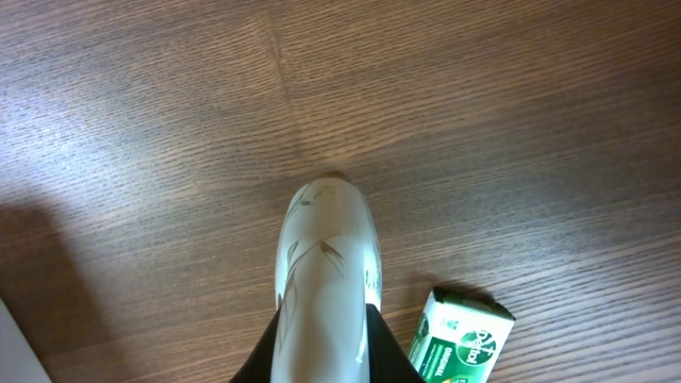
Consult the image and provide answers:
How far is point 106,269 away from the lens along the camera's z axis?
0.246 meters

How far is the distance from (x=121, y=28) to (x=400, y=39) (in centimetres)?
17.4

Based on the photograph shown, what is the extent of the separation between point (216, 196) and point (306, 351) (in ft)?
0.626

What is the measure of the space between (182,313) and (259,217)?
0.312 feet

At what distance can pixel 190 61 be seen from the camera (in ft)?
0.711

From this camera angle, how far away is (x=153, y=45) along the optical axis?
215 mm

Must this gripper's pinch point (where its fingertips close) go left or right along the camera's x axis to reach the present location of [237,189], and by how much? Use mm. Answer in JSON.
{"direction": "left", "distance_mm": 67}

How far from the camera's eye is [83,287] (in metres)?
0.248

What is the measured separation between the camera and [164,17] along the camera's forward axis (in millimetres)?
211

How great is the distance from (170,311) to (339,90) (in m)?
0.200

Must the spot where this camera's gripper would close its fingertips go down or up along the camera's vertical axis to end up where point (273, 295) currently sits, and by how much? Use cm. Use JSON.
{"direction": "down", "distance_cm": 4.3}

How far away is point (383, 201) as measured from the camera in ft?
0.780

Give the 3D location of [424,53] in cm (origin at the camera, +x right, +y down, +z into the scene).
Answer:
(5.5, -8.6, 21.7)

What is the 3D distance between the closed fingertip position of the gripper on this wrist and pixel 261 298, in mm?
172

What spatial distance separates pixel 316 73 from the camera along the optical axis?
0.219 m

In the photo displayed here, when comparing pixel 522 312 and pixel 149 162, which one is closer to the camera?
pixel 149 162

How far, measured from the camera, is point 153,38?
214 mm

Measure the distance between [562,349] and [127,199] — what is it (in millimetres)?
340

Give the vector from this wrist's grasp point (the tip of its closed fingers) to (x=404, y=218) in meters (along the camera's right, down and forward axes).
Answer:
(0.047, -0.015, 0.146)

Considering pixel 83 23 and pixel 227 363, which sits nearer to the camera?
pixel 83 23

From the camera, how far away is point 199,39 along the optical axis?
0.703 ft

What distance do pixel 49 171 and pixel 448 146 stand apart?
10.58 inches

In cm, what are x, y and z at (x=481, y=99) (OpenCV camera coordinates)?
(9.4, -5.9, 22.4)

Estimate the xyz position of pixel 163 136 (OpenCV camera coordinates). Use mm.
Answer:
(-115, -35, 227)
